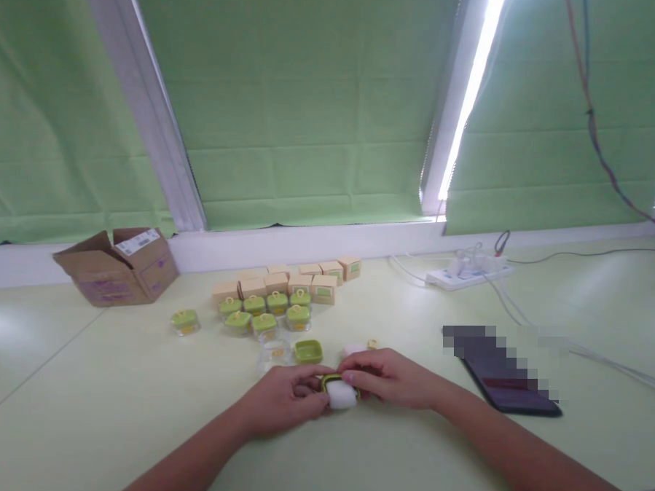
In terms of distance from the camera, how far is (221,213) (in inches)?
27.07

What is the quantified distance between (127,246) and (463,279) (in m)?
0.803

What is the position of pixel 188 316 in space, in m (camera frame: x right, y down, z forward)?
(-0.276, 0.186, 0.436)

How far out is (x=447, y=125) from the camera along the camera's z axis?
70.5cm

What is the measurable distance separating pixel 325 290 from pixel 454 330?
247 millimetres

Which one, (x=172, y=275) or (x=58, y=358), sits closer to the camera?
(x=58, y=358)

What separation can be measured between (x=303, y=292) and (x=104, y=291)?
475 mm

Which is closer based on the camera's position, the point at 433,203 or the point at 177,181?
the point at 177,181

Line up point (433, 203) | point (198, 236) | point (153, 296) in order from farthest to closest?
point (433, 203), point (198, 236), point (153, 296)

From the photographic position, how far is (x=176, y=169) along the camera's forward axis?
0.596 m

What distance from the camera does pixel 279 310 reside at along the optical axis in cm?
48.2

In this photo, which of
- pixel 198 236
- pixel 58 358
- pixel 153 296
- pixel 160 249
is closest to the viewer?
pixel 58 358

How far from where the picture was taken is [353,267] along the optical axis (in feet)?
2.071

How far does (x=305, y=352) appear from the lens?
1.251 ft

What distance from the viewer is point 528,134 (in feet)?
2.362

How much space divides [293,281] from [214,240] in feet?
1.092

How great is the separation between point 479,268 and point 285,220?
548mm

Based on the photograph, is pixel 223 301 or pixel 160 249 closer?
pixel 223 301

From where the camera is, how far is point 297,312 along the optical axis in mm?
443

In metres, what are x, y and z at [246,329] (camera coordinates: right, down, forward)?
(-0.152, 0.208, 0.424)

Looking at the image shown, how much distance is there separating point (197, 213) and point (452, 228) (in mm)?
782

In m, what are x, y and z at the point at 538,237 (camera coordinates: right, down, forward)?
(0.645, -0.033, 0.830)

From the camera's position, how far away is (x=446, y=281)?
2.030 feet
